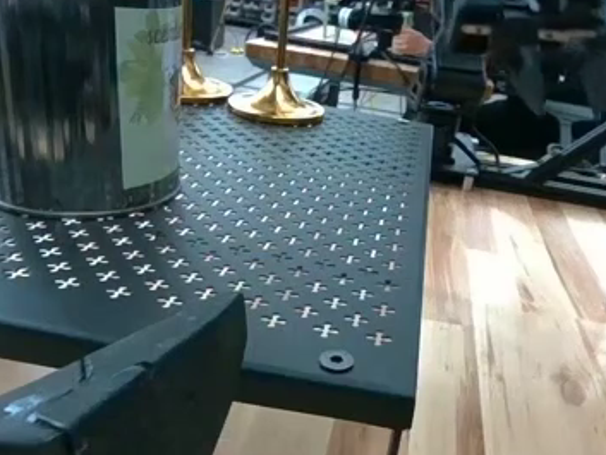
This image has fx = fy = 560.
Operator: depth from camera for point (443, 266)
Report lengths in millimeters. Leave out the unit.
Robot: 509
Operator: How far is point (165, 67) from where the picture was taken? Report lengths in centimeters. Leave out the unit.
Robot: 22.8
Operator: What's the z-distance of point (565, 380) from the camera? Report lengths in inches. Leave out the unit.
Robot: 14.4
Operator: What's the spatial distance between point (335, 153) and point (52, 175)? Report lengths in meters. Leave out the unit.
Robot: 0.160
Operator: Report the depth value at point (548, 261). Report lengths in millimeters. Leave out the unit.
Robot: 540
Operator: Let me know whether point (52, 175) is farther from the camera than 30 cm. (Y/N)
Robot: N
